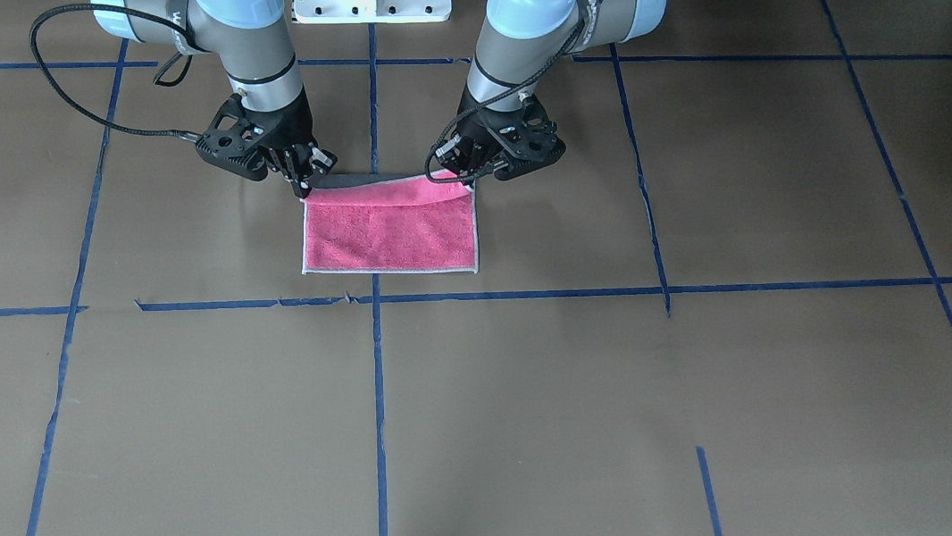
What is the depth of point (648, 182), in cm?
92.7
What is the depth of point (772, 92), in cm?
101.2
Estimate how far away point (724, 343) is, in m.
0.832
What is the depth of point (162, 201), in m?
0.879
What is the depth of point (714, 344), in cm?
83.0
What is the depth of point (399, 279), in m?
0.843
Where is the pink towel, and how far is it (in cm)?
(422, 224), 88.2 cm
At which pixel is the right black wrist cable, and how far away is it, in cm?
(182, 27), 59.4 cm
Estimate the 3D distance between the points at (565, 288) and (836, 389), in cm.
37.3
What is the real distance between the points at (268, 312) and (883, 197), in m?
0.924
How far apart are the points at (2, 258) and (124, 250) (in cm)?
16.3
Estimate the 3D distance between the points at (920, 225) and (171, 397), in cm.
109.1
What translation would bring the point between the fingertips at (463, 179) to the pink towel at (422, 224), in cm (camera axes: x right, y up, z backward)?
-5.7, -6.3, -2.5
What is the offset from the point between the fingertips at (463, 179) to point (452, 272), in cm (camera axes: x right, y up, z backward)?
-1.6, -12.9, 0.2
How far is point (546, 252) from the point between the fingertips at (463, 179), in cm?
15.9
